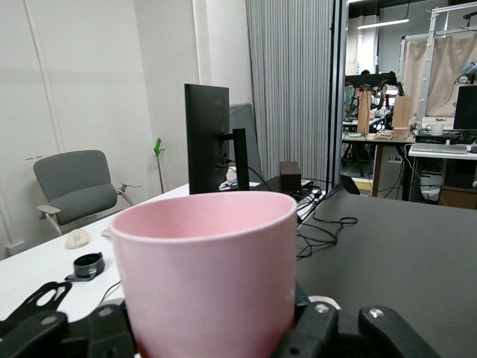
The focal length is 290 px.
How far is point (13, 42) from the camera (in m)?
1.720
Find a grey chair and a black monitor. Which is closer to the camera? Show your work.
Grey chair: at (74, 186), depth ≈ 189.8 cm
Black monitor: at (207, 138), depth ≈ 80.0 cm
Comparison: 80.0 < 189.8
Closer: black monitor
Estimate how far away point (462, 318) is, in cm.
54.5
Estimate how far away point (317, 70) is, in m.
2.247
